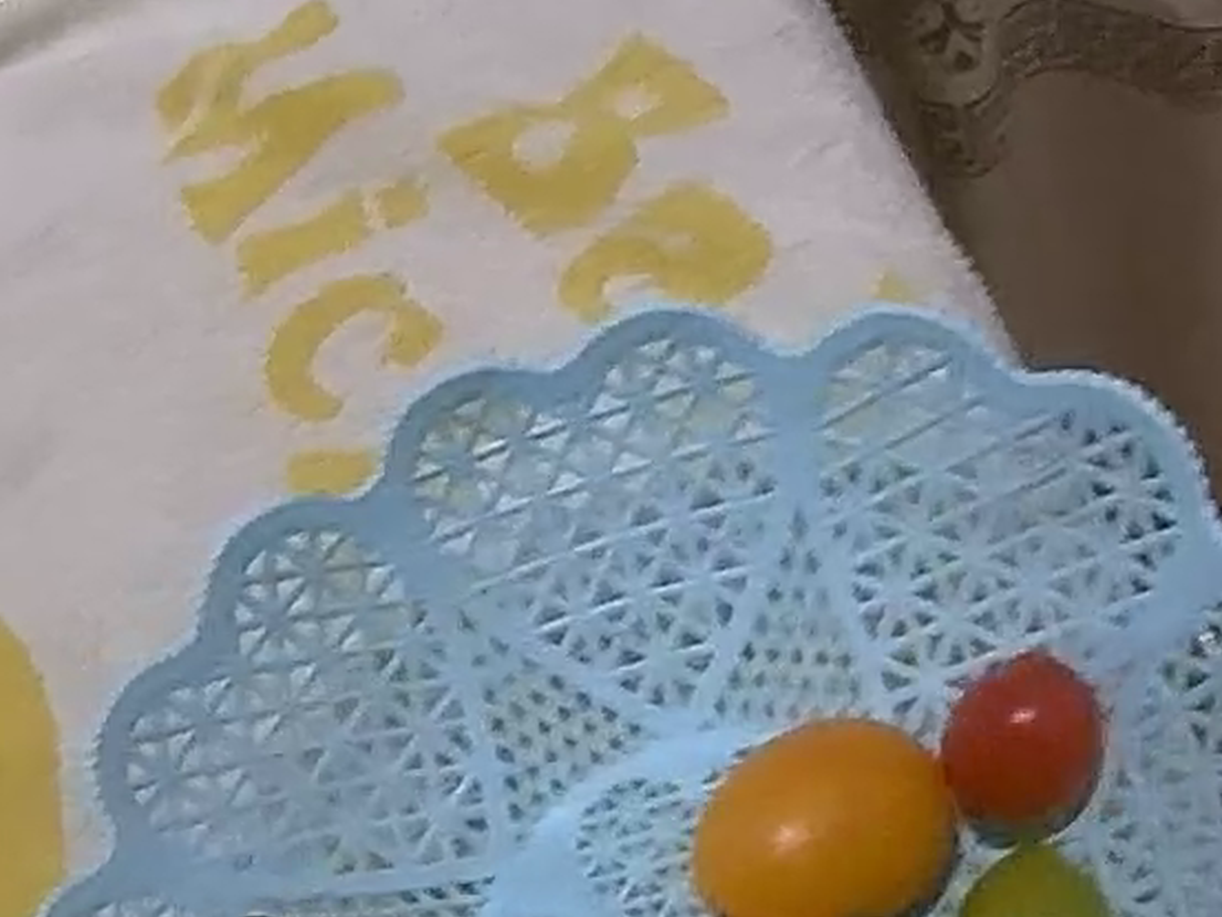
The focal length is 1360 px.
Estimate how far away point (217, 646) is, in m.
0.235
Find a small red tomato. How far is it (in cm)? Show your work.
Location: (1026, 736)
Opposite edges: (1023, 655), (1023, 831)
Span in pixels = 831 − 655 = 176 px
Physical span ≈ 2.8 cm
Distance from the camera = focal length × physical span ÷ span in pixels = 1360 × 2.8 ÷ 176 = 21.6 cm
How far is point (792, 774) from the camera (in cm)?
20.8
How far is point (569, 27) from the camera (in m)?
0.350
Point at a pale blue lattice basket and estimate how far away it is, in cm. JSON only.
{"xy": [460, 697], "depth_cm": 25.2}
